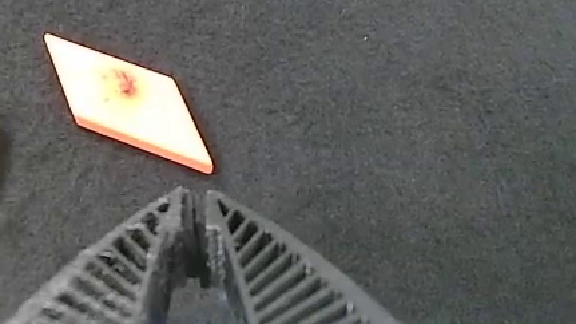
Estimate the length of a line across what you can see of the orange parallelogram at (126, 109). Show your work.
Real size ≈ 2.6 cm
Edge pixels: (115, 140), (142, 67)
Size in the image = sqrt((142 - 115)^2 + (140 - 67)^2) = 78 px
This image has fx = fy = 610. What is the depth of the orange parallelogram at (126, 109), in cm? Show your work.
Distance from the camera = focal length * real size / size in the image = 610 * 2.6 / 78 = 20.3 cm
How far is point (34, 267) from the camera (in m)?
0.181
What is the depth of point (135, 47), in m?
0.221
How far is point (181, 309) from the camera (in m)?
0.176
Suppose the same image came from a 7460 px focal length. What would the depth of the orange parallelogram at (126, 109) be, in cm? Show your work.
Distance from the camera = focal length * real size / size in the image = 7460 * 2.6 / 78 = 248.7 cm
